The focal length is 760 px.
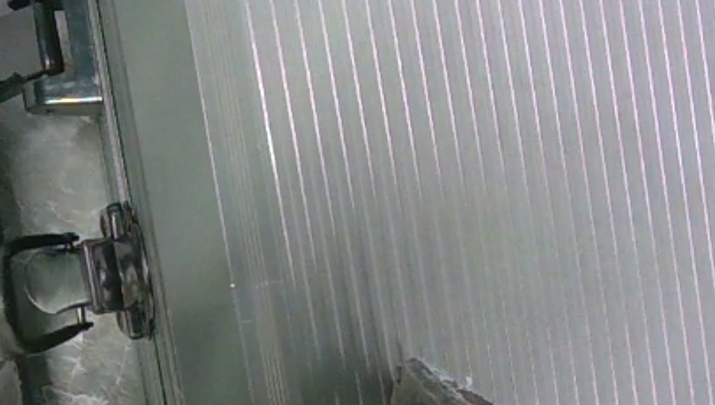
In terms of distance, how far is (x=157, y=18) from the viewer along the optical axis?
142 mm

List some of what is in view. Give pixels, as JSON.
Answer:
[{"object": "small dark latch", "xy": [78, 286]}]

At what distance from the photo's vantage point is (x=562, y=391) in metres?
0.169

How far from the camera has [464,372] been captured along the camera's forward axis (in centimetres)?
16.0

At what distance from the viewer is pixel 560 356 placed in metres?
0.170

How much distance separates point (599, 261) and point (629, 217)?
0.012 meters

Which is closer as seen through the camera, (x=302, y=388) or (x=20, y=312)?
(x=302, y=388)

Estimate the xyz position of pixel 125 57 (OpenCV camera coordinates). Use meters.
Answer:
(-0.044, -0.028, 0.144)

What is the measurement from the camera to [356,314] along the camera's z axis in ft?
0.496

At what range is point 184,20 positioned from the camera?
14.1 centimetres

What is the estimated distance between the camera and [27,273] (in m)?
0.193

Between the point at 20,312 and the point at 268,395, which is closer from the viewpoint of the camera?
the point at 268,395

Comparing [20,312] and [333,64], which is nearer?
[333,64]

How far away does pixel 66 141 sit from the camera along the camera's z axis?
0.737 feet

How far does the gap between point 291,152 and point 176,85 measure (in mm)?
25

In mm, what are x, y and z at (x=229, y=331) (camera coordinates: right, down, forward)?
(-24, 24, 141)

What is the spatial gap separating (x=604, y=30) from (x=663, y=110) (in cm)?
2.2
